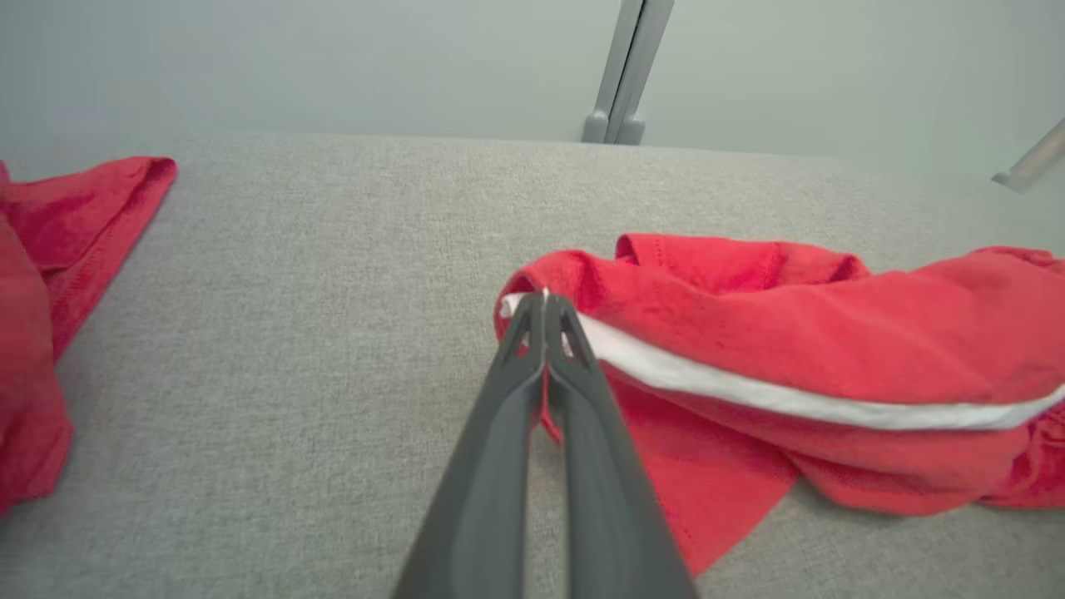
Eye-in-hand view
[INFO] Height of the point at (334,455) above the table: 0 mm
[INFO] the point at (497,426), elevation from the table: 93 mm
